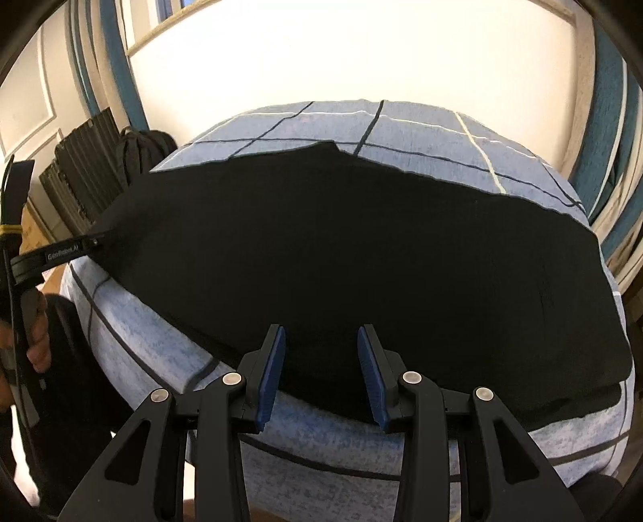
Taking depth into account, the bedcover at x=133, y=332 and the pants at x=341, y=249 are 6.2 inches apart.
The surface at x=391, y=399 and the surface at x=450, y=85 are 26.6 inches apart.
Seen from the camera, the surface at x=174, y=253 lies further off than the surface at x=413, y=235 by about 0.9 inches.
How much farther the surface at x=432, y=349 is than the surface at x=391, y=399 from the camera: 1.6 inches.
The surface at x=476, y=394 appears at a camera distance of 2.5 inches.
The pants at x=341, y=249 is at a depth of 6.1 inches.
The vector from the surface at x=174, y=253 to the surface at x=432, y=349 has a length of 7.6 inches.
